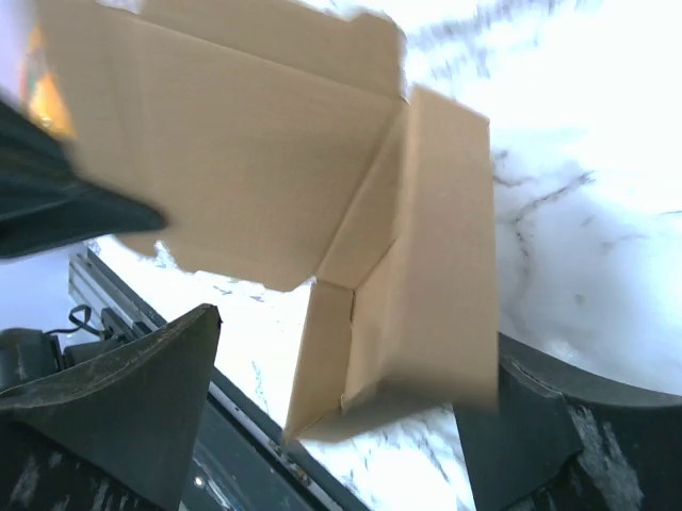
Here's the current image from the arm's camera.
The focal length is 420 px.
### Camera distance of the spot at pixel <23, 203>, in cm?
Its depth is about 16.9 cm.

### Determine whether the spot at pixel <196, 167> is located at a distance greater than 30 cm from the camera.
No.

### the depth at the spot at pixel <318, 26>, in cm?
Close to 11.1 cm.

### how far between the spot at pixel <633, 171> and the spot at pixel <561, 178>
(Unit: cm)
That's roughly 2.4 cm.

### So how far away from us is the spot at pixel <518, 449> in this picture, in cm?
I'd say 8.1 cm.

### what is distance of the spot at pixel <561, 178> to the camera
(Unit: cm)
About 16.1 cm from the camera.

### what depth is the spot at pixel <290, 32> at
(Unit: cm)
Maybe 11.1 cm.

